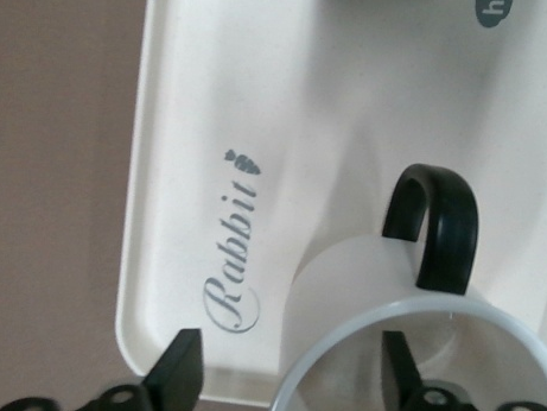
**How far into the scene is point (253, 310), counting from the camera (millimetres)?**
223

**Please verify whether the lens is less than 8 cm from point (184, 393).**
no

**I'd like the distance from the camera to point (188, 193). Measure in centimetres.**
21.2

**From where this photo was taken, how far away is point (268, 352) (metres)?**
0.228

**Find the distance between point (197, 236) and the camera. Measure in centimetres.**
21.7

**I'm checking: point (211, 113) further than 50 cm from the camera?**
no

